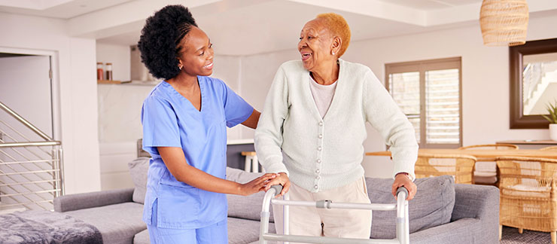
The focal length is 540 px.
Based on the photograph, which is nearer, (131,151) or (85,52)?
(85,52)

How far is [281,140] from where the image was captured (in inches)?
66.9

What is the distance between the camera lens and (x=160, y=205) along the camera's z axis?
1574 millimetres

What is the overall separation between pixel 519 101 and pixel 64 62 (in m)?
5.76

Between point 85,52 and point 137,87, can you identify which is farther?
point 137,87

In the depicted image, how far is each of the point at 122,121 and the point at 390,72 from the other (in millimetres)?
4281

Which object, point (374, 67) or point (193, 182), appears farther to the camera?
point (374, 67)

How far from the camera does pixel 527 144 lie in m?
6.44

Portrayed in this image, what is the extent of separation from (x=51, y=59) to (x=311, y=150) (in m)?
5.92

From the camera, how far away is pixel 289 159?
1680 millimetres

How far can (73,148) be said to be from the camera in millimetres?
6820

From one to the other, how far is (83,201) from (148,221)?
275 cm

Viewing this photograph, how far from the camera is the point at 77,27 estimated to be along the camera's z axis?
6.55m

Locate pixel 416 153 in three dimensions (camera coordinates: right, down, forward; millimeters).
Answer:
(408, 92, 1593)

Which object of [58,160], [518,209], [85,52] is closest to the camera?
[518,209]

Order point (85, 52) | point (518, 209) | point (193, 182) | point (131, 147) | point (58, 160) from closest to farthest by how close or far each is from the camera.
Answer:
1. point (193, 182)
2. point (518, 209)
3. point (58, 160)
4. point (85, 52)
5. point (131, 147)

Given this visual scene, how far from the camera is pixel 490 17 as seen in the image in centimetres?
481

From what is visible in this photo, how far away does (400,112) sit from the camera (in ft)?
5.35

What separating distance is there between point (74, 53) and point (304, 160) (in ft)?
19.4

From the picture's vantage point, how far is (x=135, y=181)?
4207 mm

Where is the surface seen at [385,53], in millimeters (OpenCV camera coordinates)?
(1611, -1031, 8148)

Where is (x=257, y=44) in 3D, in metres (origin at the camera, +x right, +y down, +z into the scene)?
(-0.35, -1.27, 8.88)

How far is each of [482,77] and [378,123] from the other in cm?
609
